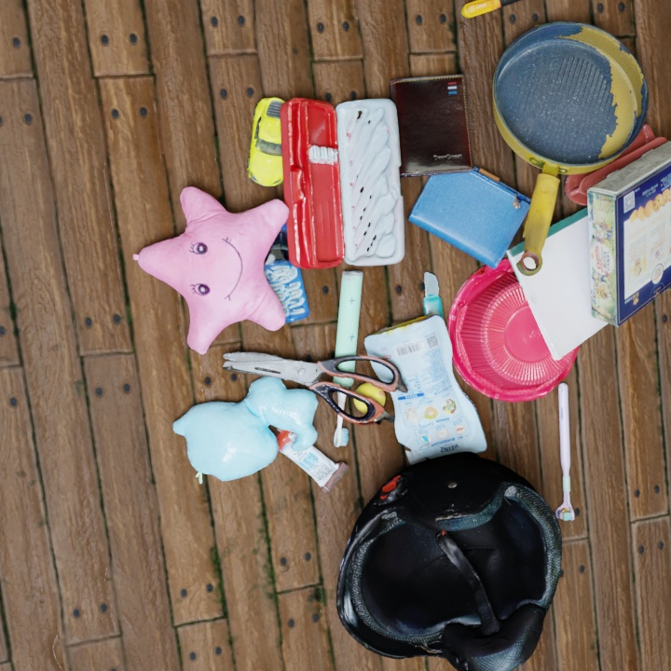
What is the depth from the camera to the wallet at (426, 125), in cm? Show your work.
Opposite edges: (425, 76), (437, 174)
Real span across the view ~ 12.2 cm
Apparent span = sqrt((437 - 425)**2 + (174 - 76)**2) = 99 px
Focal length ~ 860 px
Depth = focal length * real span / apparent span = 860 * 12.2 / 99 = 106.0 cm
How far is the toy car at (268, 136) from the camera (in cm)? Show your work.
Opposite edges: (266, 97), (265, 186)
Real span across the view ~ 10.7 cm
Apparent span = sqrt((266 - 265)**2 + (186 - 97)**2) = 89 px
Depth = focal length * real span / apparent span = 860 * 10.7 / 89 = 103.4 cm
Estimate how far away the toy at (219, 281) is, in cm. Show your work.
Opposite edges: (199, 189), (199, 354)
Real span across the view ~ 19.4 cm
Apparent span = 354 - 189 = 165 px
Depth = focal length * real span / apparent span = 860 * 19.4 / 165 = 101.1 cm
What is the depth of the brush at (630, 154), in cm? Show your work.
Opposite edges: (568, 198), (652, 131)
Real span across the view ~ 14.2 cm
Apparent span = sqrt((652 - 568)**2 + (198 - 131)**2) = 107 px
Depth = focal length * real span / apparent span = 860 * 14.2 / 107 = 114.1 cm
